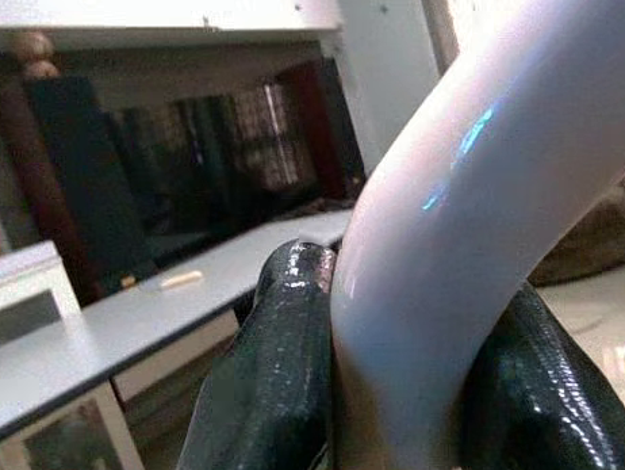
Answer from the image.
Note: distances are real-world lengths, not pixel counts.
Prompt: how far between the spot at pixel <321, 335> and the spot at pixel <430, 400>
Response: roughly 1.6 centimeters

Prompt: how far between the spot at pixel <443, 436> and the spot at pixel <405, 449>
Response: roughly 0.5 centimeters

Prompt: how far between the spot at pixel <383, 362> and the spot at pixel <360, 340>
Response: roughly 0.4 centimeters

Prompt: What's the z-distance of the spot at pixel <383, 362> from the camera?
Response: roughly 6.6 centimeters

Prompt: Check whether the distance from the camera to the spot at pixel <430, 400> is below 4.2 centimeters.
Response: no

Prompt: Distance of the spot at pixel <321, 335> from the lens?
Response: roughly 7.0 centimeters

